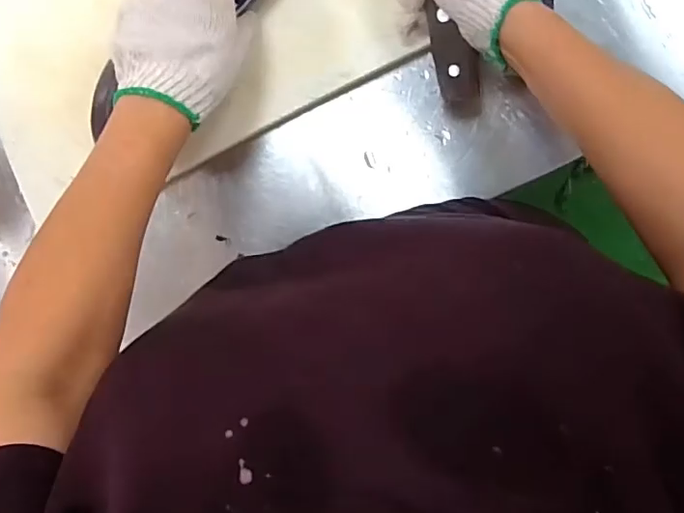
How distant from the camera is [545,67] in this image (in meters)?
0.34

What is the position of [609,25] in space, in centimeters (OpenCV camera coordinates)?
(22.8, -18.6, 43.2)

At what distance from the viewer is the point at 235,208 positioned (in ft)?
1.59

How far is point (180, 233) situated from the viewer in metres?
0.49

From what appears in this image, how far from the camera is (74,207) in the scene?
12.62 inches

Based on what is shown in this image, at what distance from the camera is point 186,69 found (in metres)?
0.36

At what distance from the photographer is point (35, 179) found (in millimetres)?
475

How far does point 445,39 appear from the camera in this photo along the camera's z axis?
39.7 cm

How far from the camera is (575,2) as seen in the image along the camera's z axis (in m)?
0.43

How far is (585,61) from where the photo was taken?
321 mm

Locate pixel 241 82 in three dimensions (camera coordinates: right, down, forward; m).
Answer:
(-0.079, -0.138, 0.451)

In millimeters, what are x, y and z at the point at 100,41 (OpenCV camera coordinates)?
(-202, -181, 447)
